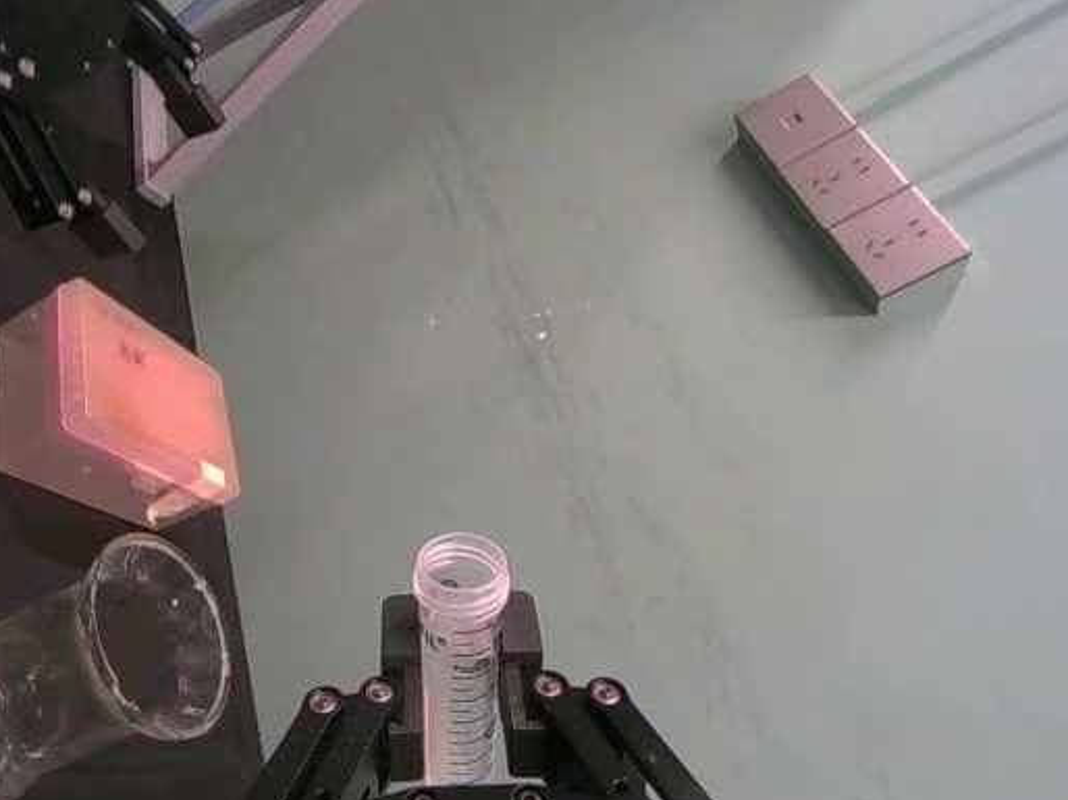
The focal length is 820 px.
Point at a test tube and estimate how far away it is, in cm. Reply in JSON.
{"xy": [462, 584], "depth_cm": 14.9}
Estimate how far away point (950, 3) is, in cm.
83.0
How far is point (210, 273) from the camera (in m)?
1.103
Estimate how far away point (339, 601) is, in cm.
83.0
